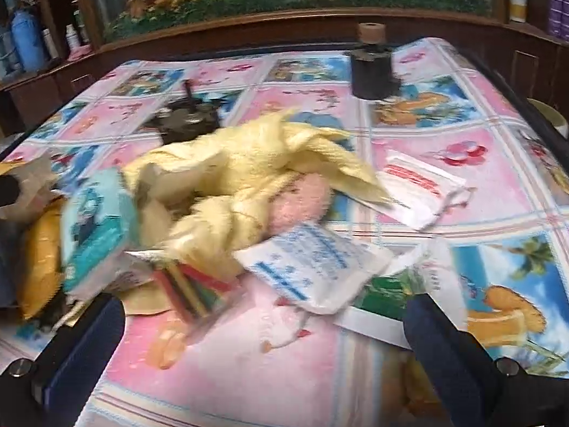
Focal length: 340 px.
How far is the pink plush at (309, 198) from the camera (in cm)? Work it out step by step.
Physical span ≈ 4.4 cm
Edges: (270, 211), (332, 191)
Span in pixels = √((332 − 270)² + (211 − 191)²) = 65 px
Depth = focal length × physical span / span in pixels = 340 × 4.4 / 65 = 23.0 cm
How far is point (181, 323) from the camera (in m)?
0.189
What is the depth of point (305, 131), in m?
0.213
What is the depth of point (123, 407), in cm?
14.6
